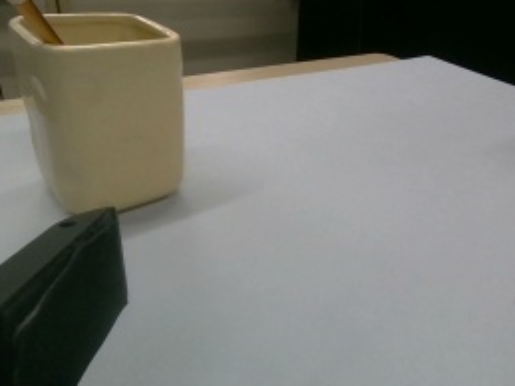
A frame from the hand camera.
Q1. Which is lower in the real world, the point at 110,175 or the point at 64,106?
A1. The one that's lower is the point at 110,175.

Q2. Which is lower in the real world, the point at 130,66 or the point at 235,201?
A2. Of the point at 130,66 and the point at 235,201, the point at 235,201 is lower.

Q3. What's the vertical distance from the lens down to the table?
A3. The camera is 7.0 inches above the table.

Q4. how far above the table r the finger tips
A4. To bring its tips level with the table, the hand must descend 4.3 inches.

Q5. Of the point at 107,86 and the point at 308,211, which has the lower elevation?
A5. Of the point at 107,86 and the point at 308,211, the point at 308,211 is lower.

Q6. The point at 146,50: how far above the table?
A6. Measured up from the table, the point at 146,50 is at 4.2 inches.

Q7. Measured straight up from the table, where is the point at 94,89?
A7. The point at 94,89 is 3.5 inches above the table.

